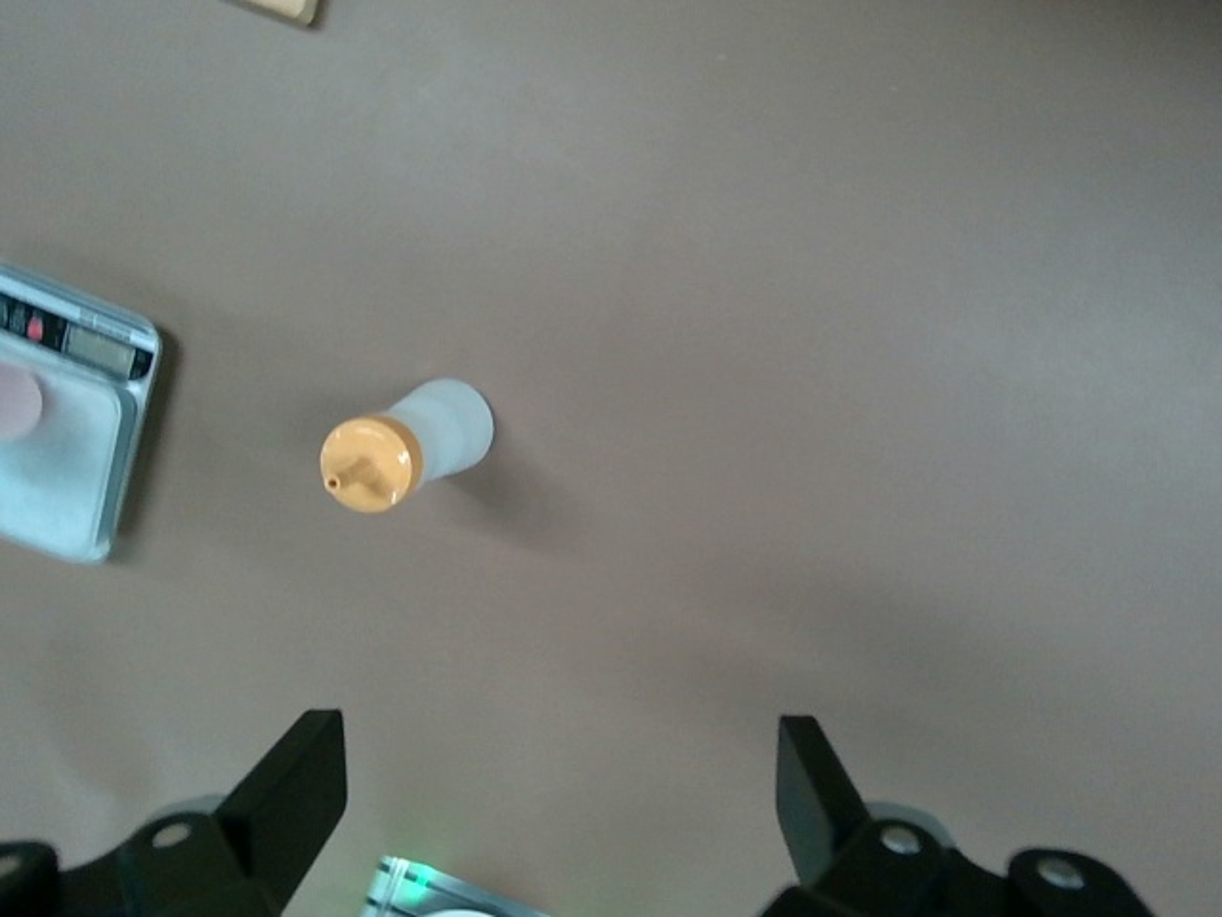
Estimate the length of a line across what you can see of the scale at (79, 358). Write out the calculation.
Physical size ~ 20.6 cm
Edges: (80, 291), (80, 560)
Size in the image = 560 - 291 = 269 px
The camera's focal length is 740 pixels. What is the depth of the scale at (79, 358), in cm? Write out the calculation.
Depth = focal length * physical size / size in the image = 740 * 20.6 / 269 = 56.7 cm
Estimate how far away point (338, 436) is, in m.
0.41
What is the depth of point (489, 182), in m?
0.53
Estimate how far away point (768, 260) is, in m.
0.52
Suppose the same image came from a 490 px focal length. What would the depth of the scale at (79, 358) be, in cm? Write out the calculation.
Depth = focal length * physical size / size in the image = 490 * 20.6 / 269 = 37.5 cm
